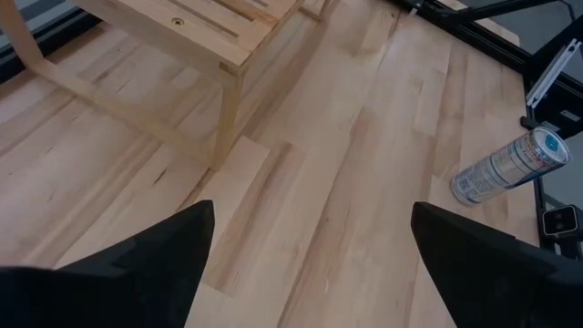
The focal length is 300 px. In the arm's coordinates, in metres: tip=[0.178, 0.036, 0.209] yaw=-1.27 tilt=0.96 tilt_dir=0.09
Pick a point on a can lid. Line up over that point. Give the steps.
Can lid: at (551, 144)
Going straight down, the gripper lands at: (241, 305)
Gap right in the image: about 0.334 m
Gap up in the image: about 0.168 m
Image right, in the arm's axes = (cos(yaw), sin(yaw)) = (cos(-1.27), sin(-1.27)) = (0.296, -0.955)
Image up, in the arm's axes = (-sin(yaw), cos(yaw)) = (0.955, 0.296)
Move = gap right * image right + gap up * image up = 0.334 * (0.296, -0.955) + 0.168 * (0.955, 0.296) = (0.259, -0.269) m
Target = tip + move = (0.178, 0.036) + (0.259, -0.269) = (0.437, -0.233) m
Distance to move = sqrt(0.259^2 + (-0.269)^2) = 0.373 m
Already lined up (within 0.02 m)? 0.373 >= 0.02, so no
